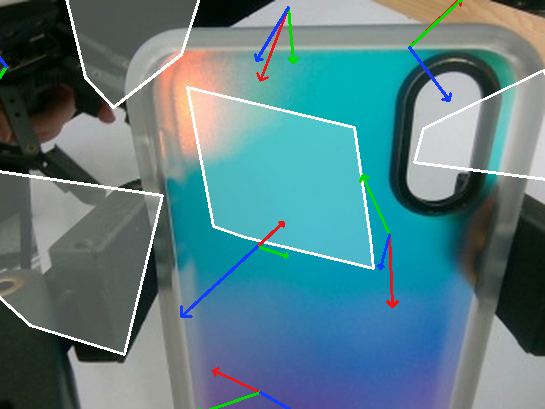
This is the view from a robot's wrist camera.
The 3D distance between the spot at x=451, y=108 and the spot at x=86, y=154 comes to 16.5 inches.
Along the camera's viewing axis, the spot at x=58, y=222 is 15.8 inches out.
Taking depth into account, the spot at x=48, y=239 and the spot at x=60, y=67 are 8.2 inches apart.
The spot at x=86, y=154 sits 18.2 inches from the camera.
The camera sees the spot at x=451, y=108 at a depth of 13.4 inches.
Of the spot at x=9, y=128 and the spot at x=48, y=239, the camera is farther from the spot at x=48, y=239.
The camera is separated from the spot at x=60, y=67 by 9.9 inches.
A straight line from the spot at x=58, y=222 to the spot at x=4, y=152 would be 8.0 inches long.
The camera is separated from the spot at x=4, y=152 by 8.6 inches.
